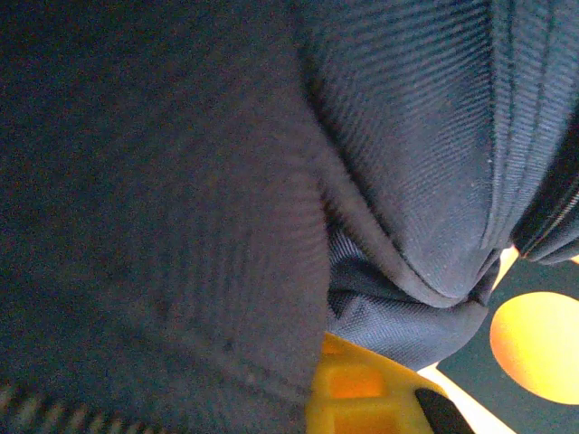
Give the depth of the surface at [455, 377] relative to the camera. Use centimeters.
=> 62.6 centimetres
Estimate how far from the lens the surface at [514, 408] is. Use centimeters.
=> 58.6 centimetres
Estimate how far from the lens the surface at [447, 382] is. Use centimeters.
=> 62.7 centimetres
